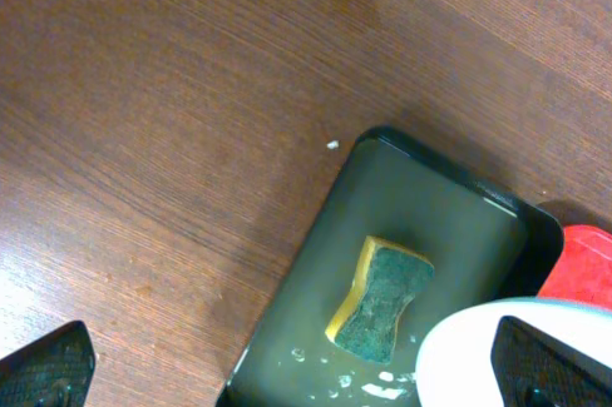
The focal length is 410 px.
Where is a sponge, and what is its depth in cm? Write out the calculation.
Position in the image: (393, 276)
Edge pixels: (355, 355), (403, 247)
Apparent span = sqrt((403 - 355)**2 + (355 - 247)**2) = 118 px
Actual span ~ 9.6 cm
Distance = focal length * actual span / apparent span = 410 * 9.6 / 118 = 33.4 cm
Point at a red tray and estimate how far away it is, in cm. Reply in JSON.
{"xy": [605, 276], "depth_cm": 36.6}
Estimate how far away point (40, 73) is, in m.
0.316
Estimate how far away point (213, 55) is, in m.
0.324
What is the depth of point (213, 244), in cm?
34.0
